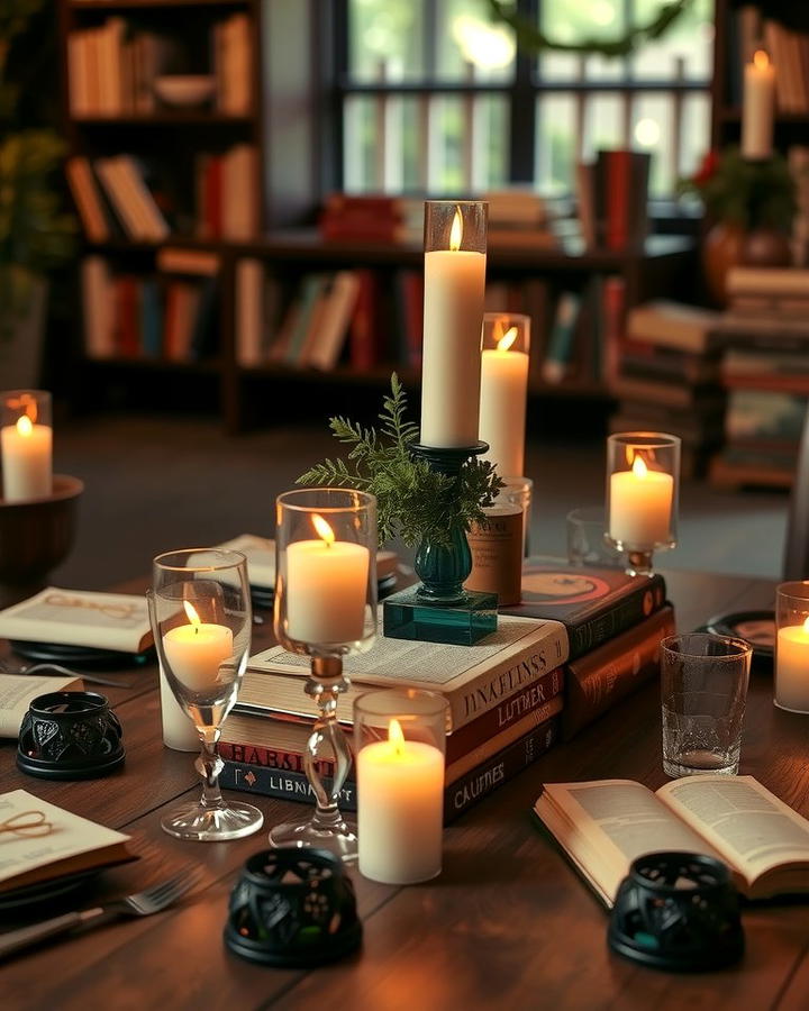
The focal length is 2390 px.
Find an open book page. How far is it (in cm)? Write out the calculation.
Position in the image: (611, 827)
Opposite edges: (535, 809), (715, 852)
Apparent size = sqrt((715 - 535)**2 + (852 - 809)**2) = 185 px
True size ~ 13.2 cm
Distance from the camera = focal length * true size / apparent size = 2390 * 13.2 / 185 = 170.5 cm
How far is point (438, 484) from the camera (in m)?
1.858
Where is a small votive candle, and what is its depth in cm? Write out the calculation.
Position in the image: (399, 783)
Opposite edges: (399, 882), (401, 689)
Apparent size = sqrt((401 - 399)**2 + (882 - 689)**2) = 193 px
True size ~ 13.3 cm
Distance from the camera = focal length * true size / apparent size = 2390 * 13.3 / 193 = 164.7 cm
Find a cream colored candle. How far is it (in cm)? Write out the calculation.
Position in the image: (453, 343)
Opposite edges: (448, 446), (457, 210)
Apparent size = sqrt((457 - 448)**2 + (446 - 210)**2) = 236 px
True size ~ 18.4 cm
Distance from the camera = focal length * true size / apparent size = 2390 * 18.4 / 236 = 186.3 cm
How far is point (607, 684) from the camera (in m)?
1.989
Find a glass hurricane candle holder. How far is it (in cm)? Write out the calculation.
Position in the image: (324, 636)
Opposite edges: (324, 848), (327, 488)
Apparent size = sqrt((327 - 324)**2 + (848 - 488)**2) = 360 px
True size ~ 25.1 cm
Distance from the camera = focal length * true size / apparent size = 2390 * 25.1 / 360 = 166.6 cm
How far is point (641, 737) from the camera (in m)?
1.955
